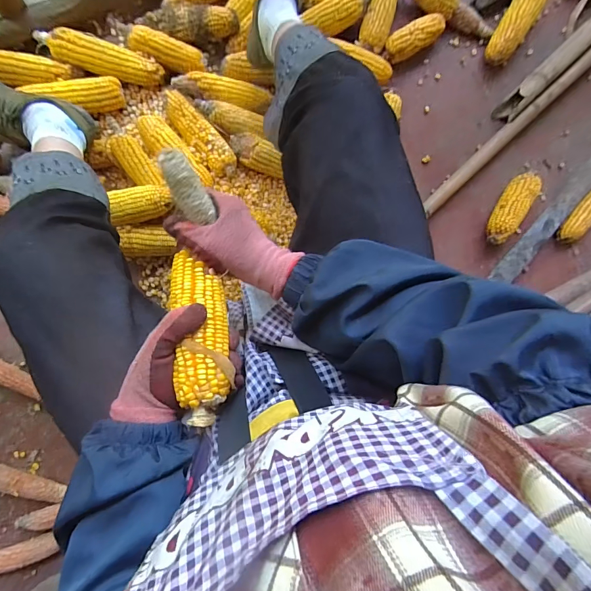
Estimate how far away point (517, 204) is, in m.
0.769
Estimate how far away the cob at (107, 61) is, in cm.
71.0
